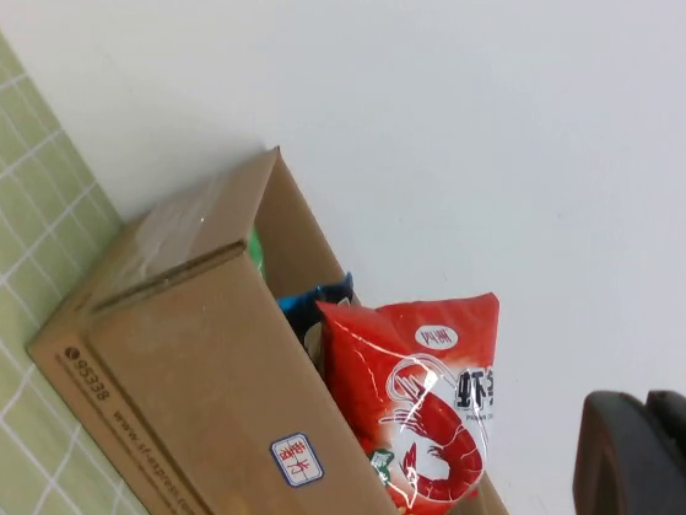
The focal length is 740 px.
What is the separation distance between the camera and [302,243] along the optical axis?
0.580 metres

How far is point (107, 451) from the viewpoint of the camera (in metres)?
0.435

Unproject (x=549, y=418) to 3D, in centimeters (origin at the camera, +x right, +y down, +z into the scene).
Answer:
(18.4, 14.4, 66.4)

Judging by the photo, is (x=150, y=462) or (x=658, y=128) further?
(x=658, y=128)

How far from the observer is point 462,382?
472 millimetres

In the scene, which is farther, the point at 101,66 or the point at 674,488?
the point at 101,66

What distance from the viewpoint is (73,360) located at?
409mm

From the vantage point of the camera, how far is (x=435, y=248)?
1.959ft

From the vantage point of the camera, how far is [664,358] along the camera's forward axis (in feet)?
2.104

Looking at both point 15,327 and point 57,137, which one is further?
point 57,137

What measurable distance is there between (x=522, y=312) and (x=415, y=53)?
23.3 cm

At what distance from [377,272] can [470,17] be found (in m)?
0.207

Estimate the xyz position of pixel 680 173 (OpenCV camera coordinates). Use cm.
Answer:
(26.1, -6.5, 57.6)

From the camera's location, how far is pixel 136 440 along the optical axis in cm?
43.0

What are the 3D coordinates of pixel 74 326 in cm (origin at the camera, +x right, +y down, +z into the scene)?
(-14.5, 3.7, 40.3)

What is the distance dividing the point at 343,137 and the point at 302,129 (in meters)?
0.031

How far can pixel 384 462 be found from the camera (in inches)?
18.17

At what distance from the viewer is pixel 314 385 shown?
1.356 ft

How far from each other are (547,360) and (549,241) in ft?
0.366

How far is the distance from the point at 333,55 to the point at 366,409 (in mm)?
254

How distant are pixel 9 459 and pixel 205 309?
11.7cm

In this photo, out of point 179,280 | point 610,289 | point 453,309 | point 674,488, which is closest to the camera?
point 674,488

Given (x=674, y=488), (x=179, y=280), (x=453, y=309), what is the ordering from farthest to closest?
(x=453, y=309), (x=179, y=280), (x=674, y=488)
